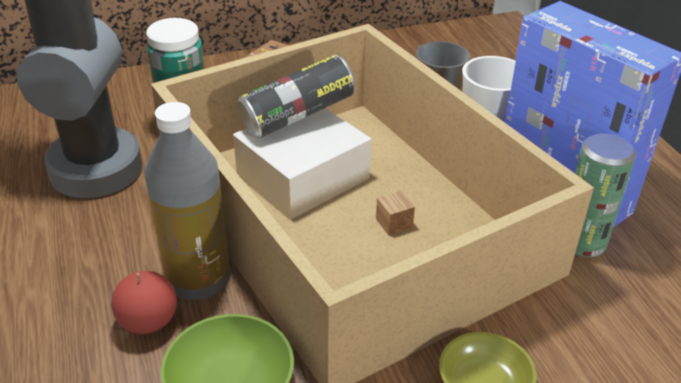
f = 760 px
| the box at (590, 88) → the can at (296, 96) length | 32.1 cm |
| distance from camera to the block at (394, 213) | 83.7 cm |
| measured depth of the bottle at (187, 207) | 70.4 cm |
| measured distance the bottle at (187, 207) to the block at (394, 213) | 24.2 cm |
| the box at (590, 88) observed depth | 79.2 cm |
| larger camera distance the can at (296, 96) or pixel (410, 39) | pixel (410, 39) |
